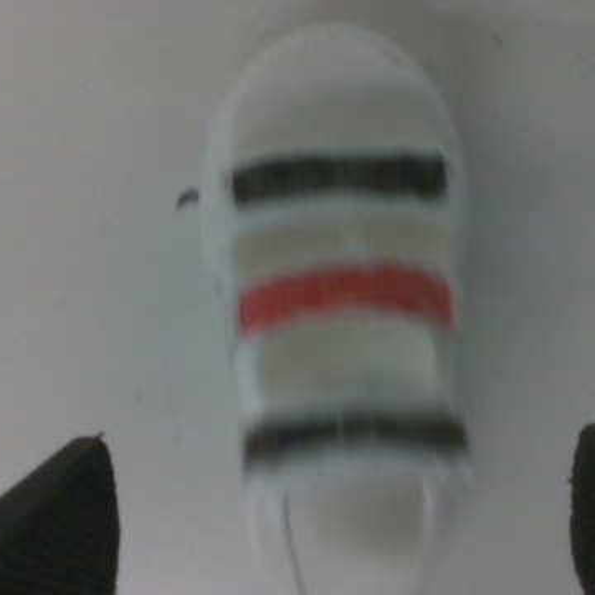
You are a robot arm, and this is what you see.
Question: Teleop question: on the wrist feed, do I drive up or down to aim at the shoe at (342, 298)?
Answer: Go up.

